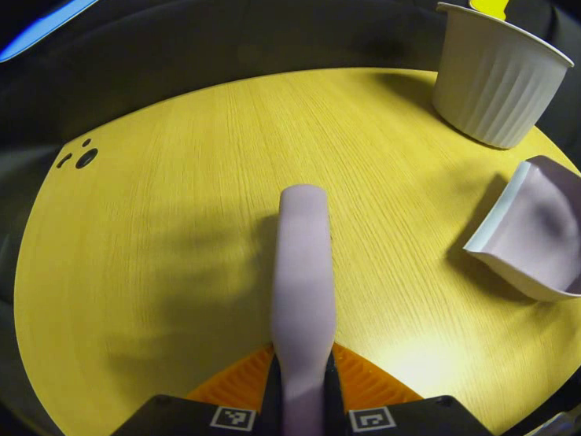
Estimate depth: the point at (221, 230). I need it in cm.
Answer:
Roughly 20.8 centimetres.
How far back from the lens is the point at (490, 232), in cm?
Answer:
Roughly 18.8 centimetres.
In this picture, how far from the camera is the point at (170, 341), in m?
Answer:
Roughly 0.159 metres.
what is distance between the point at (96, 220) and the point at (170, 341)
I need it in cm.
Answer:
Roughly 17.3 centimetres.
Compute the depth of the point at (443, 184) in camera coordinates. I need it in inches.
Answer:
Roughly 8.8 inches.
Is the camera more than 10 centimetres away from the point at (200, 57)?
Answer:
Yes.
